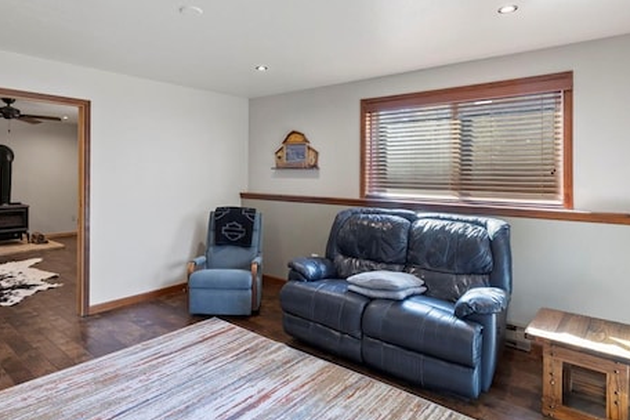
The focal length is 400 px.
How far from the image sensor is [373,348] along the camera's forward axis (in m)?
2.86

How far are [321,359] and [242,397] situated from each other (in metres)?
0.75

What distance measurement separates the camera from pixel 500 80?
3.50 meters

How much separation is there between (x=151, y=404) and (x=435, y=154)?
3189mm

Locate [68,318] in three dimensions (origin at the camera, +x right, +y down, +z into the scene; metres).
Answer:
(-2.42, 1.06, 3.79)

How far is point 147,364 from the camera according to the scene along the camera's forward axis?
288cm

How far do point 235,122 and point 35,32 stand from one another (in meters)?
2.72

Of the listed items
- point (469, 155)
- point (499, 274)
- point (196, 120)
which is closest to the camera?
point (499, 274)

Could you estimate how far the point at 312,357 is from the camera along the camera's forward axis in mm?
3071

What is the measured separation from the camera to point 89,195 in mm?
3837

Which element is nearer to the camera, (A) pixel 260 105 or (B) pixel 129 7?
(B) pixel 129 7

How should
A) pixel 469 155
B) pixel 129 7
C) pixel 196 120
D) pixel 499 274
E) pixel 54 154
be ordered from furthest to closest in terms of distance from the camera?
pixel 54 154 → pixel 196 120 → pixel 469 155 → pixel 499 274 → pixel 129 7

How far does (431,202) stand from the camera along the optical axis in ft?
12.9

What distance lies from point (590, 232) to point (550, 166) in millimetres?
608

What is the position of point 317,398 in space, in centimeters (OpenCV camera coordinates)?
(1, 116, 251)

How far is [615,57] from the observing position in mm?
3012

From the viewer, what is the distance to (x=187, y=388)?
8.35ft

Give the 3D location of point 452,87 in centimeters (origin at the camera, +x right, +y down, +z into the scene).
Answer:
(128, -115, 375)

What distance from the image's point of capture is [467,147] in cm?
377

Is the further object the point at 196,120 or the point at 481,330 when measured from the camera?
the point at 196,120

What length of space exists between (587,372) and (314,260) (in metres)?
2.16

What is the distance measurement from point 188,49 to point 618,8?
302 cm

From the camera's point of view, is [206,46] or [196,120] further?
[196,120]
